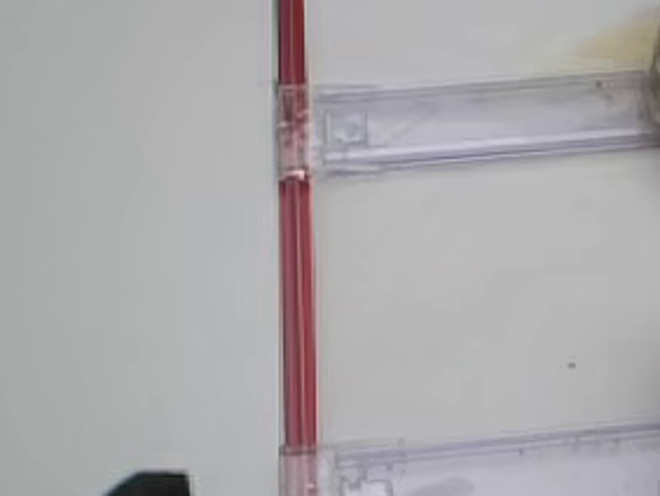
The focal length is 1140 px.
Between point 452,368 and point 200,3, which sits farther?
point 200,3

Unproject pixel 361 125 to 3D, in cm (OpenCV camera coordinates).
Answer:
(1.1, -4.4, 41.3)

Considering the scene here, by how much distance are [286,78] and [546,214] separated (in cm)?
11.0

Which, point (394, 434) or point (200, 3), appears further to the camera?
point (200, 3)

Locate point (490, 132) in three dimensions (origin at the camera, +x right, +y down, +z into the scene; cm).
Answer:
(5.7, -4.1, 40.5)

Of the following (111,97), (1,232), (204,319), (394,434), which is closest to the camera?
(394,434)

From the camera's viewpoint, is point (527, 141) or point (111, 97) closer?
point (527, 141)

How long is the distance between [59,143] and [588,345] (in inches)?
7.82

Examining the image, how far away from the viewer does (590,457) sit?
338mm

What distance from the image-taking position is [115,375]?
1.218ft

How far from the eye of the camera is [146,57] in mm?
439

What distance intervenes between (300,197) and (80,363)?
0.294ft

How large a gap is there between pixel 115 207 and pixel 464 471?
0.501 ft

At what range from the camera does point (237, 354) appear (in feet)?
1.214

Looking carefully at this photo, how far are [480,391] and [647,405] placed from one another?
52mm

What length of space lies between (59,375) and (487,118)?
0.552 feet

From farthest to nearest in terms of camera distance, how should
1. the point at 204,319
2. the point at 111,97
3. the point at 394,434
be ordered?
the point at 111,97 > the point at 204,319 > the point at 394,434

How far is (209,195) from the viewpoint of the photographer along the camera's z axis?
404mm

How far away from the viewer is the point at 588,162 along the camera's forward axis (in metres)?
0.394

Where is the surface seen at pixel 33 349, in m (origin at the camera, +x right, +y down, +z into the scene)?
(-0.092, 0.032, 0.380)

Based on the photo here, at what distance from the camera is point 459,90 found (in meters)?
0.417

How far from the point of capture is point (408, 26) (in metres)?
0.435

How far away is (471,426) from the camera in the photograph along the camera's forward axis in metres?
0.348
